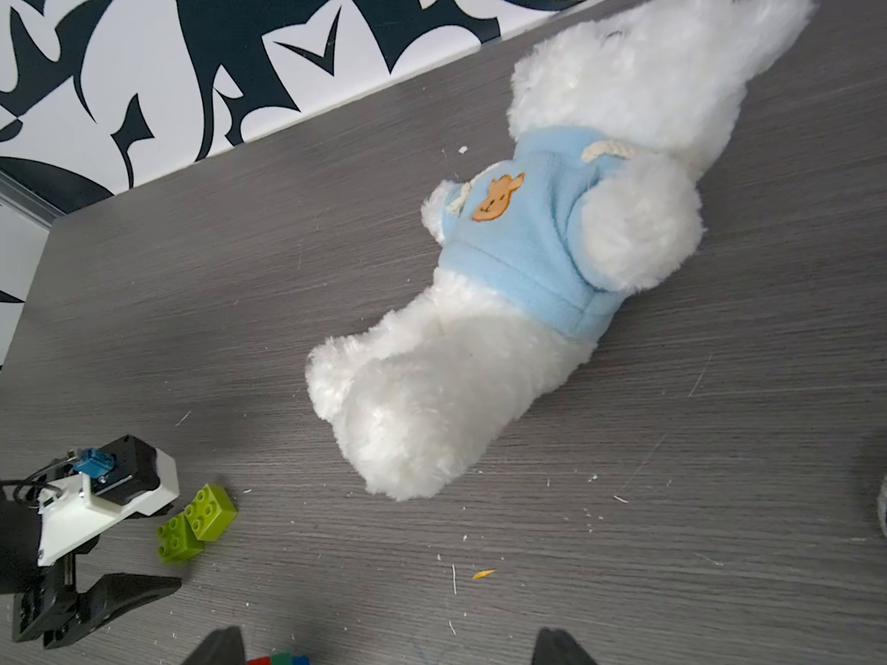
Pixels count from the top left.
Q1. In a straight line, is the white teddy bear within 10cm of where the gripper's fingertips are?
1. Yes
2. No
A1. 2

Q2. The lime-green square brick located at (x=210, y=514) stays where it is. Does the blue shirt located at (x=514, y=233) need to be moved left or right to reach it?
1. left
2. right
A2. 1

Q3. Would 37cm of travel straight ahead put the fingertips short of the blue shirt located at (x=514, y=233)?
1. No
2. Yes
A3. 1

